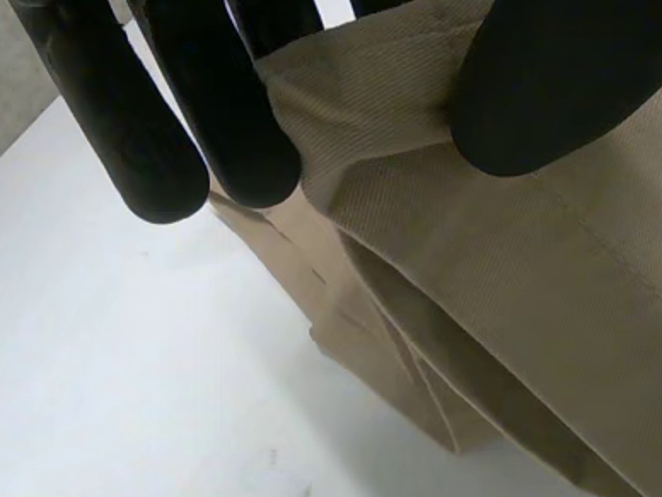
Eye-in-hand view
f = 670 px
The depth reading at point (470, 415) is 22.5 cm.
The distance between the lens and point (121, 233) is 43.9 cm.
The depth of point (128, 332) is 36.9 cm.
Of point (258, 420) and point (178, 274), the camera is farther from point (178, 274).
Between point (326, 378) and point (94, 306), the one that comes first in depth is point (326, 378).
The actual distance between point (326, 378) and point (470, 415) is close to 6.7 cm.
